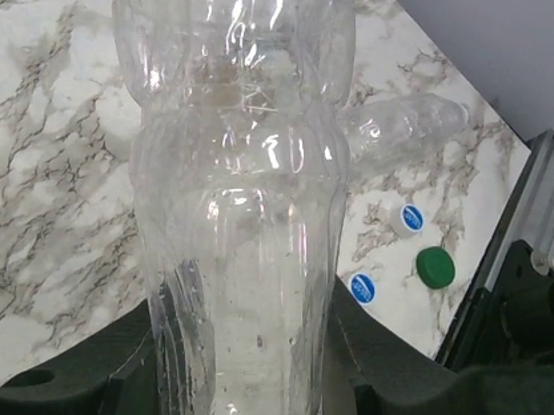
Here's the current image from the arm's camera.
Measured from the camera, the surface at <493, 105> is 715 millimetres away.
The z-distance from the camera to the surface at <460, 39> is 681 millimetres.
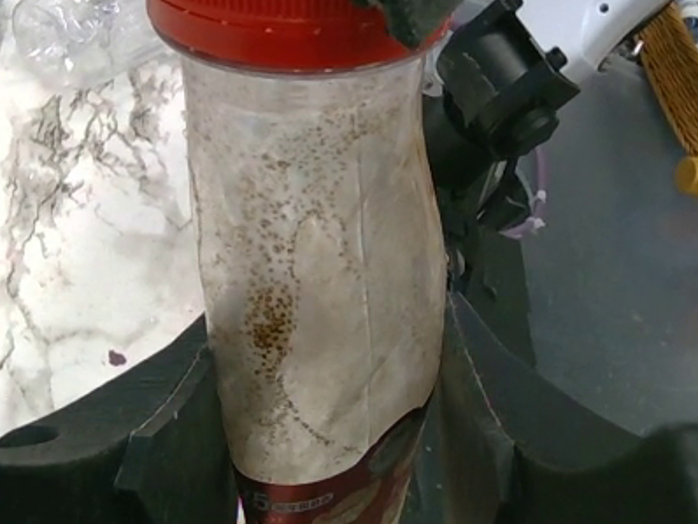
Measured from the camera, the surface at <192, 235> is 415 millimetres away.
The z-distance from the camera to the surface at <255, 330> is 102 millimetres.
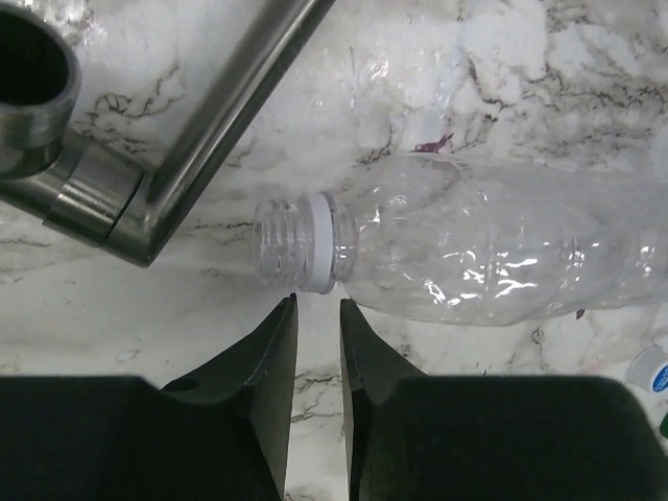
Measured from the camera, the surface at <647, 483> is 29 millimetres away.
The z-distance from the camera to the surface at <357, 141> is 154 millimetres.
